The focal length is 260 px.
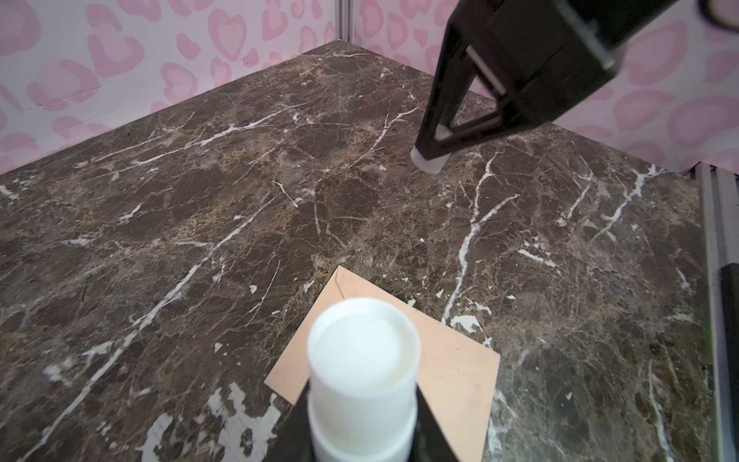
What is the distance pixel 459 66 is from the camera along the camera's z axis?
5.57 inches

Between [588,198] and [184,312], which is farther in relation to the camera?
[588,198]

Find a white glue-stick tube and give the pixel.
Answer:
(363,360)

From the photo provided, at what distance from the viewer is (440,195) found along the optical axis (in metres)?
0.330

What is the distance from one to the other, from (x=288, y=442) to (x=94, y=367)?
0.243 meters

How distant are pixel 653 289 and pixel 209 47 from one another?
695 mm

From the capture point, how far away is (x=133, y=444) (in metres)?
0.176

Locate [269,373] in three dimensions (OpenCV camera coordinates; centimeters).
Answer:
(-7.1, 10.6, 20.5)

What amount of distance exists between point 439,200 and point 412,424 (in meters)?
0.285

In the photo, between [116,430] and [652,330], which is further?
[652,330]

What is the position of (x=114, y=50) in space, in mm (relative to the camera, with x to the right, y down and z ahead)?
(-348, -239, 366)

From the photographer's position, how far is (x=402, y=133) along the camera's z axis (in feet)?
1.328

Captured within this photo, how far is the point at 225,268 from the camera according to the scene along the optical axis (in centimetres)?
25.6

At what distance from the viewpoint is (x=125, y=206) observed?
11.60 inches

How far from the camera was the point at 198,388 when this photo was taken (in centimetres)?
19.7

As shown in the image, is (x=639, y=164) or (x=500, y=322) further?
(x=639, y=164)

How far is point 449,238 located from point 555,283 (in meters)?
0.112

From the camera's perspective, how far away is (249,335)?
0.725ft
